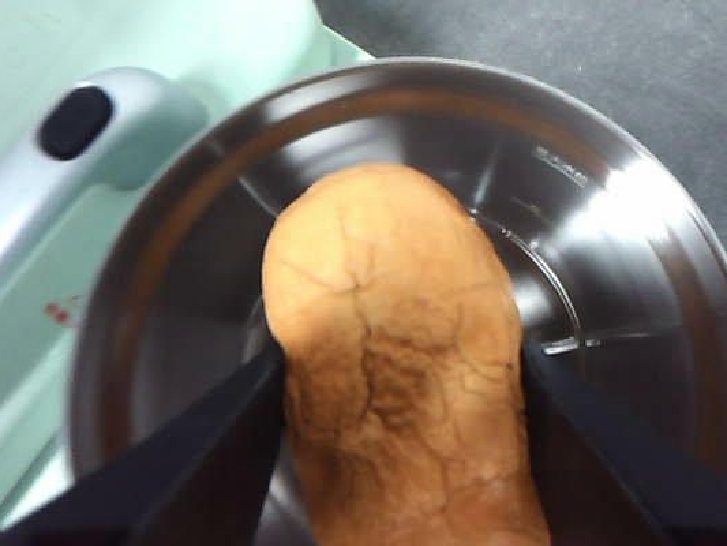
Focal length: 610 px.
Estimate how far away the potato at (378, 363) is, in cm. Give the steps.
Physical size ≈ 4.4 cm
Endpoints: (286, 375), (520, 345)
Size in the image = √((520 - 286)² + (375 - 345)²) = 236 px
Depth = focal length · physical size / size in the image = 610 · 4.4 / 236 = 11.4 cm
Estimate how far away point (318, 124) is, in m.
0.162
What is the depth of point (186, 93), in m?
0.195
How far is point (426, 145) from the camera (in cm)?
16.7
